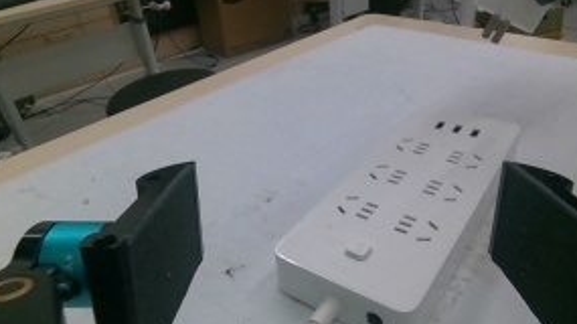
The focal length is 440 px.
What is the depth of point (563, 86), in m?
0.472
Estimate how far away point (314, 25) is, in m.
3.076
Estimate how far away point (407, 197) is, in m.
0.281
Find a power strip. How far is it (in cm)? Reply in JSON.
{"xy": [371, 252], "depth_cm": 24.3}
